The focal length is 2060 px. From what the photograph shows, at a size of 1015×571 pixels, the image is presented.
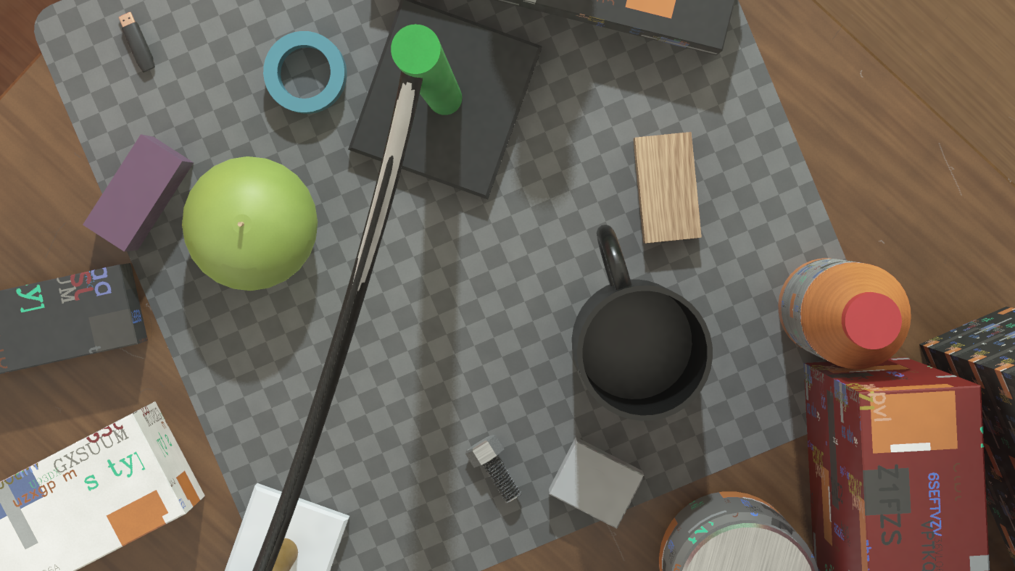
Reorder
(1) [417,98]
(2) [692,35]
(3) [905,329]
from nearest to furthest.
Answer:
(1) [417,98] → (3) [905,329] → (2) [692,35]

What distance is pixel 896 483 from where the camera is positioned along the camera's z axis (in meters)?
1.06

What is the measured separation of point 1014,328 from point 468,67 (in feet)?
1.16

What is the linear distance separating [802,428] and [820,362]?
4.2cm

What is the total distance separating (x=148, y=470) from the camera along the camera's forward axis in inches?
46.56

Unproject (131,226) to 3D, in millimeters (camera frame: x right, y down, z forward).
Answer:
(-221, -35, 1210)

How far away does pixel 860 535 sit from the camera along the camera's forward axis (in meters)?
1.08

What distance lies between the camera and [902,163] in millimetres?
1252

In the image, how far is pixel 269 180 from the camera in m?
1.19

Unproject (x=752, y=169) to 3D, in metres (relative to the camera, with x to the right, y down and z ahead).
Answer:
(0.149, -0.071, 1.252)

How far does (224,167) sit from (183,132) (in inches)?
2.64

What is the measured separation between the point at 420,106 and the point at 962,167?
0.33 meters

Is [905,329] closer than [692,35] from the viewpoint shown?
Yes

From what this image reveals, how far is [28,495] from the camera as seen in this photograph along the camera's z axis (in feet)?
3.88

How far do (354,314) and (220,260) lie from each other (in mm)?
166

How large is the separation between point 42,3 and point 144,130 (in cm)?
96.8

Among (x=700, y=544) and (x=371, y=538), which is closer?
(x=700, y=544)

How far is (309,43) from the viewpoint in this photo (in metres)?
1.23

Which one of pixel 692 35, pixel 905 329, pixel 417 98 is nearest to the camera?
pixel 417 98

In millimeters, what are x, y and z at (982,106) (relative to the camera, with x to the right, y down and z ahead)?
(498, -187, 2162)

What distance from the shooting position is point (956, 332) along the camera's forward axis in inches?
48.72

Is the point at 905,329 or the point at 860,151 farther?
the point at 860,151

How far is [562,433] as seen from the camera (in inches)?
49.53
